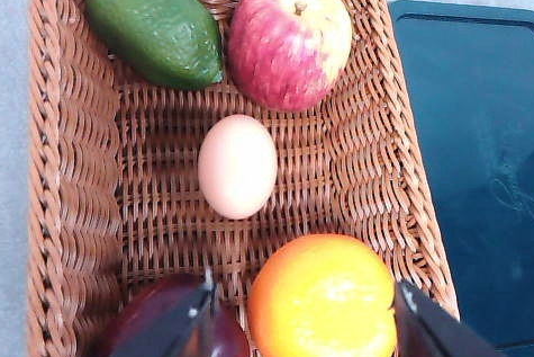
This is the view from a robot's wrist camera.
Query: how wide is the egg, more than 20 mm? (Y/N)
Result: Y
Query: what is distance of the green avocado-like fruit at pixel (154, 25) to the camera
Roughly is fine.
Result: 269 mm
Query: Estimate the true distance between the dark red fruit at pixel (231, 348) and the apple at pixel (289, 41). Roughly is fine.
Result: 155 mm
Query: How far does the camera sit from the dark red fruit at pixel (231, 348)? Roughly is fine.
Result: 226 mm
